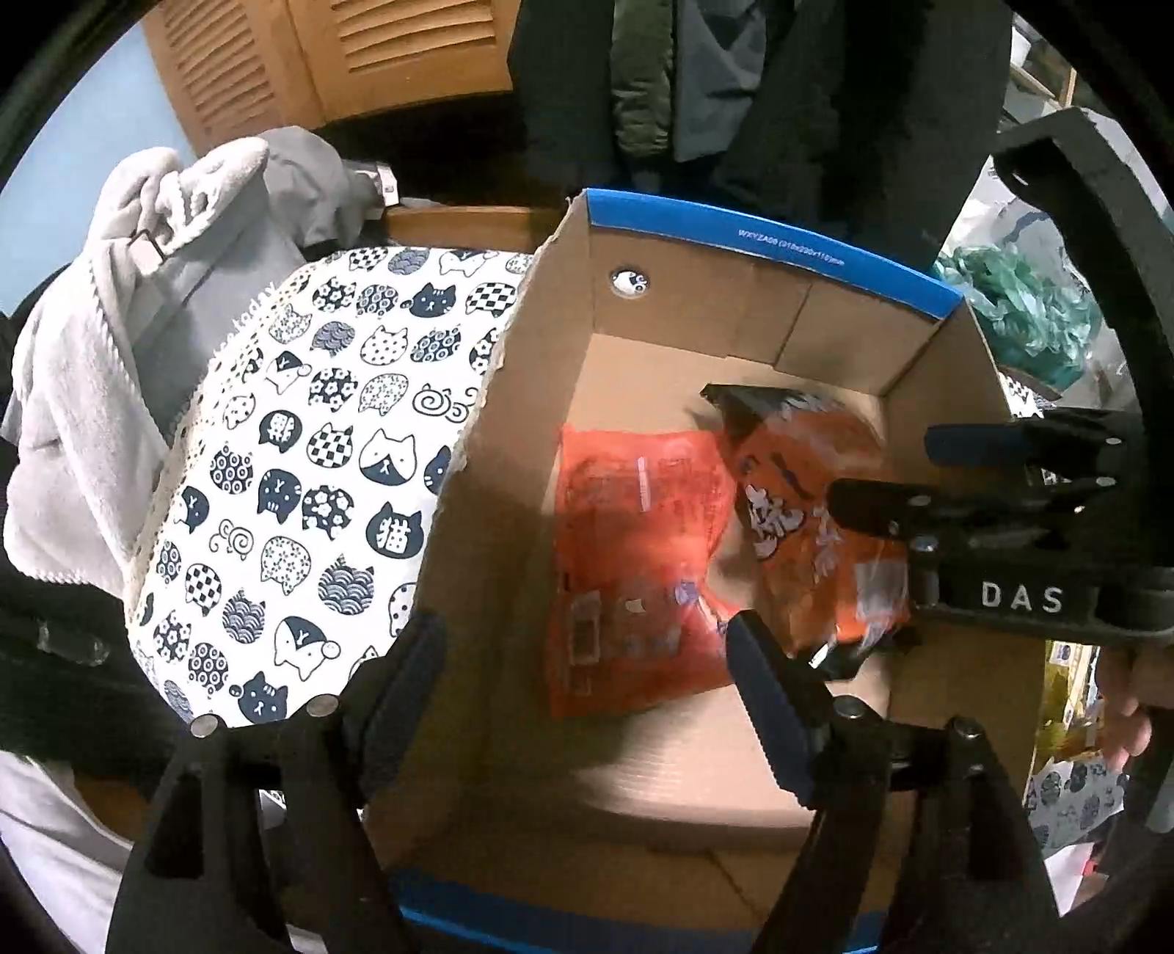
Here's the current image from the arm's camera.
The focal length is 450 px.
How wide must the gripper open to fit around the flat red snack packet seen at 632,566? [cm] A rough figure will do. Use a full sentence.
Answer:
The width across the flat red snack packet seen at 632,566 works out to 7 centimeters.
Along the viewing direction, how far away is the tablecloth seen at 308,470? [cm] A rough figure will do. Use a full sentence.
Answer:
The range from the camera to the tablecloth seen at 308,470 is 26 centimeters.
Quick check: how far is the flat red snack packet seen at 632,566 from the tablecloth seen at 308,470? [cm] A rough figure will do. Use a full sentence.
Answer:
From the flat red snack packet seen at 632,566 to the tablecloth seen at 308,470 it is 22 centimeters.
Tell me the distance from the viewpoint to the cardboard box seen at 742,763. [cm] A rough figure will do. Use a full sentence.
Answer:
The cardboard box seen at 742,763 lies at roughly 18 centimeters from the camera.
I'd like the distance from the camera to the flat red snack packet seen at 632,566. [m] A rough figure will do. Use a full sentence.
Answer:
Seen from the camera, the flat red snack packet seen at 632,566 lies at a depth of 0.19 meters.
